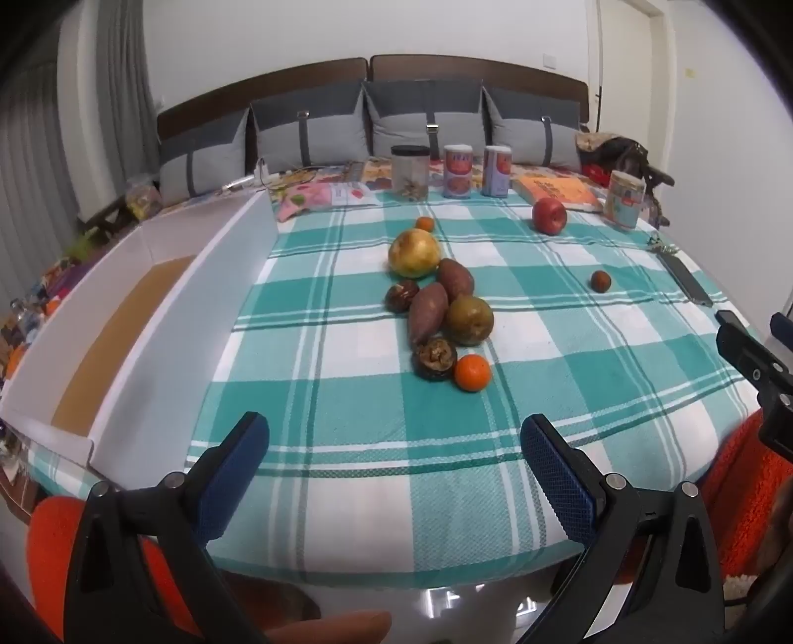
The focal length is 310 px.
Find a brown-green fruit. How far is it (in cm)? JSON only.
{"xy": [469, 316], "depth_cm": 28.2}
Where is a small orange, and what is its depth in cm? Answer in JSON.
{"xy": [472, 372], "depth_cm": 25.3}
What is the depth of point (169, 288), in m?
0.425
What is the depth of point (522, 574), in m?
0.161
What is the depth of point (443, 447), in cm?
22.5
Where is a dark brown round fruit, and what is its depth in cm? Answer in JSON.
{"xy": [433, 358], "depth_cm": 26.4}
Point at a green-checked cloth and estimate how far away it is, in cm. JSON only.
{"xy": [389, 477], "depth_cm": 20.9}
